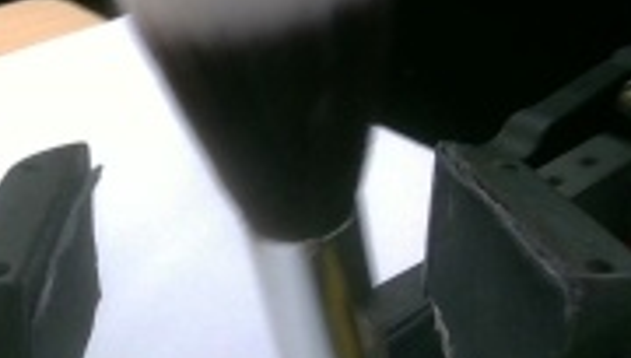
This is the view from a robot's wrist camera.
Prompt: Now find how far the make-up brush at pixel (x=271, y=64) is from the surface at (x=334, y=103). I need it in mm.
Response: 7 millimetres

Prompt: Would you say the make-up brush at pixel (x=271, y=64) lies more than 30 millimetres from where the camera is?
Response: Yes

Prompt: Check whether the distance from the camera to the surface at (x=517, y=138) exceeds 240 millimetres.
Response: No

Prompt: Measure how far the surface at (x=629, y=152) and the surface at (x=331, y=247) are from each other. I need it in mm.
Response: 97 millimetres

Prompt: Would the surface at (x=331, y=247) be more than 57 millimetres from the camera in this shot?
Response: Yes

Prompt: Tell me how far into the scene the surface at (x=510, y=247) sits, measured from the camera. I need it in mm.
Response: 87 millimetres

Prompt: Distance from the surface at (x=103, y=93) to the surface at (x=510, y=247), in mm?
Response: 427 millimetres

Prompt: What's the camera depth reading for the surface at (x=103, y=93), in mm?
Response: 478 millimetres

